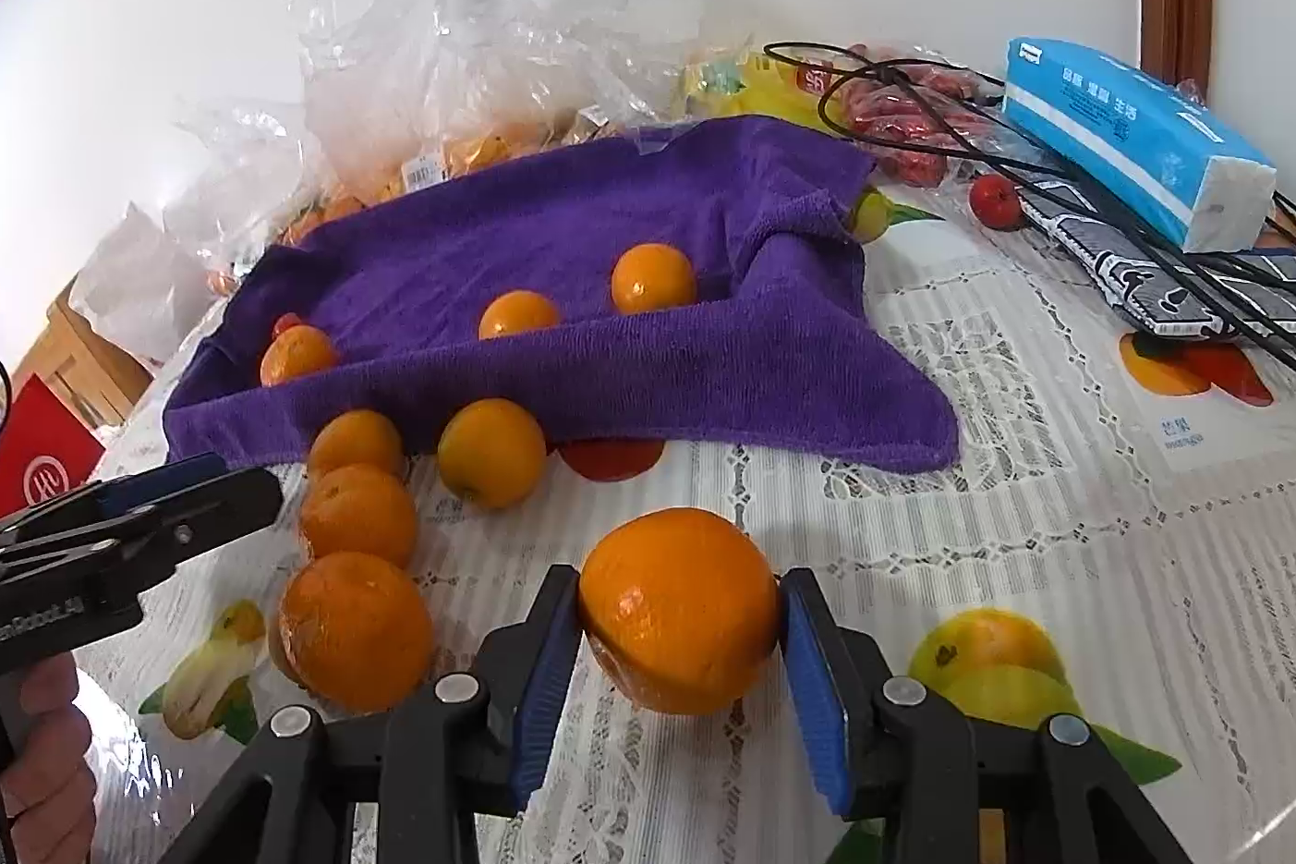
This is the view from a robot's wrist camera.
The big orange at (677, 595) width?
3.8 cm

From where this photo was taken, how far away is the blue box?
18.3 cm

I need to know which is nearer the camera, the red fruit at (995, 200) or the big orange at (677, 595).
The big orange

